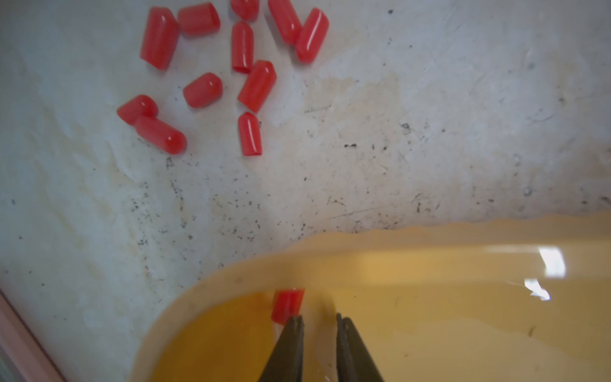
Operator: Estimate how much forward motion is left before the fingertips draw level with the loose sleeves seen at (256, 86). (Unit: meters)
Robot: The loose sleeves seen at (256, 86) is 0.039 m ahead.
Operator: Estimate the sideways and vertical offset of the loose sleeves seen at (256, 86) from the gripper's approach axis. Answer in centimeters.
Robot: In gripper coordinates, pointing the fingers straight at the loose sleeves seen at (256, 86) calls for a shift of 2.3 cm to the left and 8.7 cm up.
